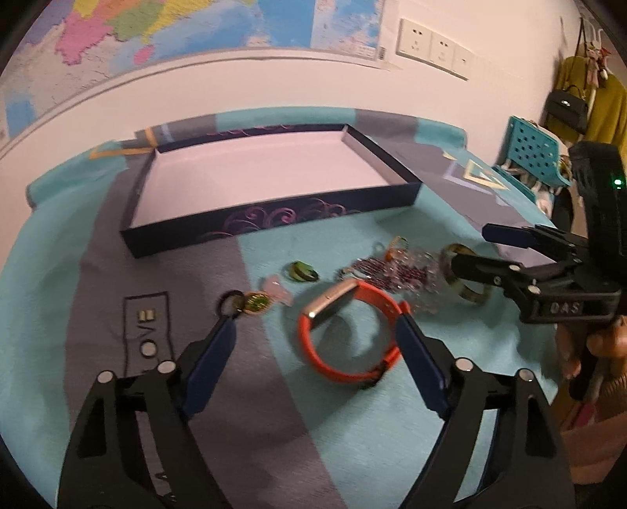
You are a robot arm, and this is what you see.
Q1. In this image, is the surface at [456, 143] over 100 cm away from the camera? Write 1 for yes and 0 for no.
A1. 0

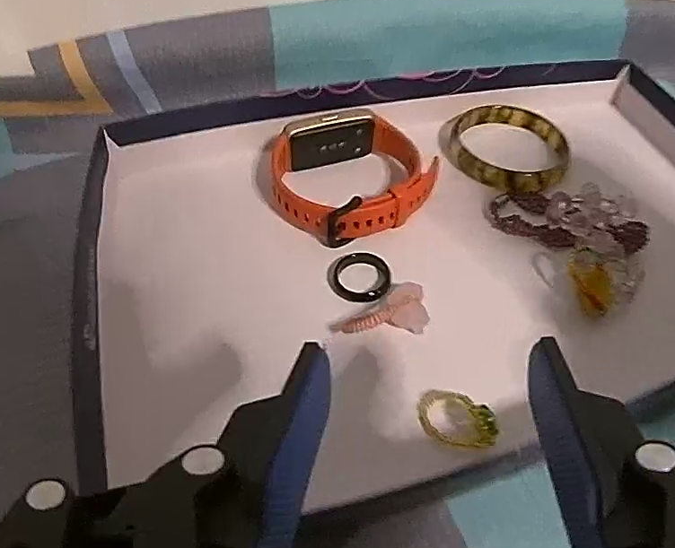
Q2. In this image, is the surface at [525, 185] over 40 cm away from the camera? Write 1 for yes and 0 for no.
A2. 0

